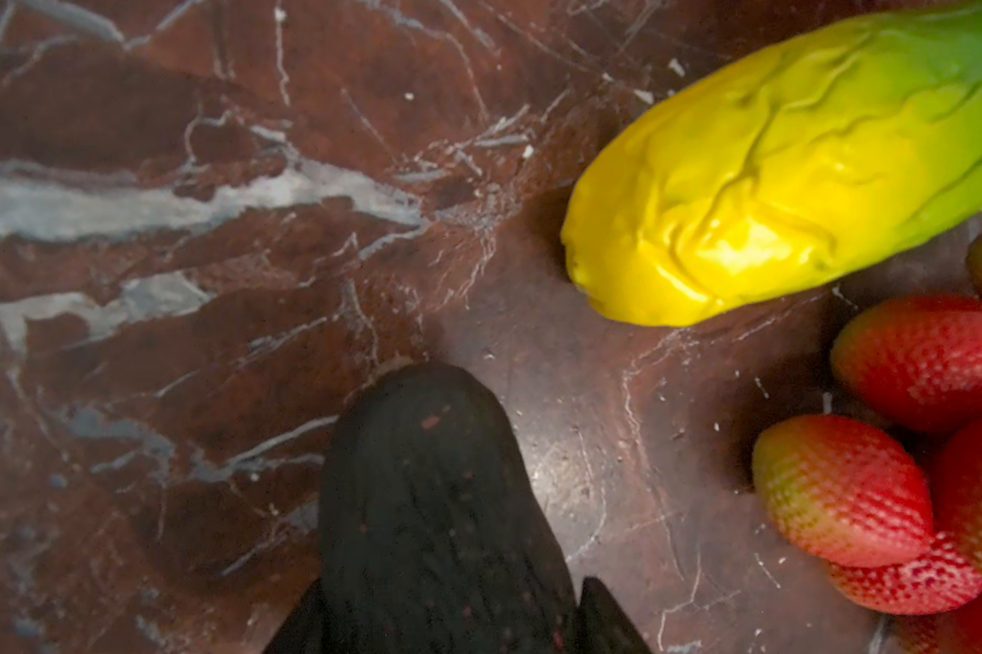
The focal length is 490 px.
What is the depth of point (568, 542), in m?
0.131
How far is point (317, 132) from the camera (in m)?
0.097
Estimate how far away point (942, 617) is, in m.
0.146
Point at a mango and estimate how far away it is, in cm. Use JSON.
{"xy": [844, 149], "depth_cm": 8.1}
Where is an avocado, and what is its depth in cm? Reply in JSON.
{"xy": [427, 497], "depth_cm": 7.8}
